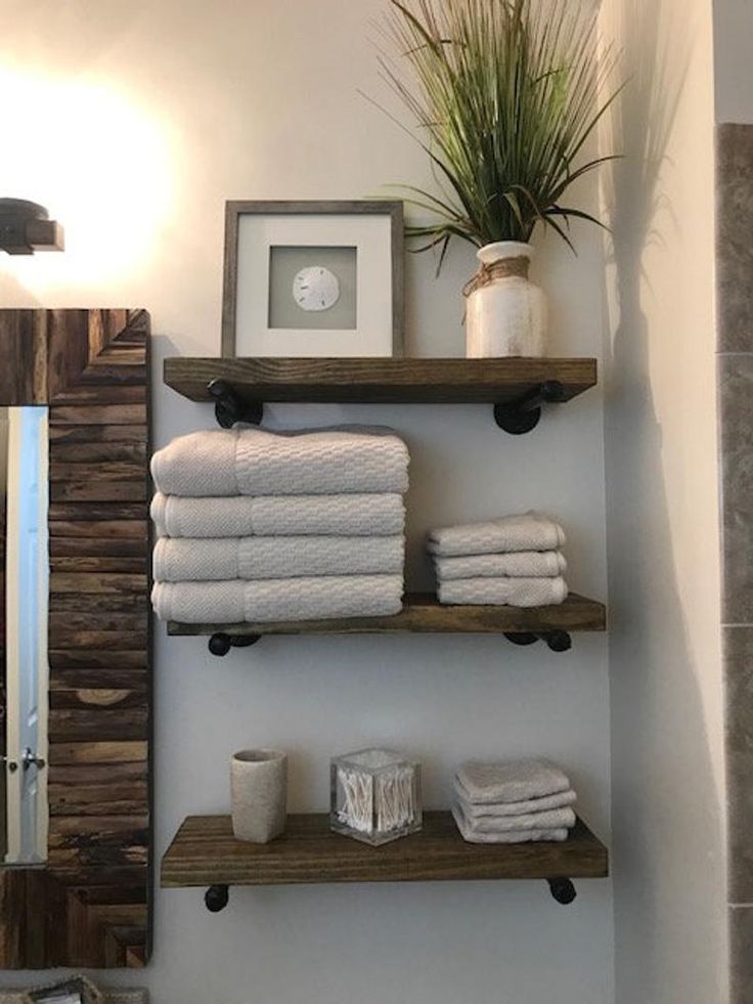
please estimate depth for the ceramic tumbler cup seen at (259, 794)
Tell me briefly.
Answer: 4.5 ft or so.
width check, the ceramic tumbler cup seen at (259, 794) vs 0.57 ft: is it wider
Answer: no
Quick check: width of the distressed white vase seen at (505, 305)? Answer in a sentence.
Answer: I'd estimate 0.3 ft.
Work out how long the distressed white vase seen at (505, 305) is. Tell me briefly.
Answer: Probably 0.5 ft.
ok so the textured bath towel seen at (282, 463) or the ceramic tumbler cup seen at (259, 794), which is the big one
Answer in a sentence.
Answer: The textured bath towel is larger.
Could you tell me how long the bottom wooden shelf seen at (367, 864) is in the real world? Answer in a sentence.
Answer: I'd put the bottom wooden shelf seen at (367, 864) at 1.8 ft.
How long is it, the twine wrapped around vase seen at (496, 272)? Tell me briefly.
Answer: Around 0.3 ft long.
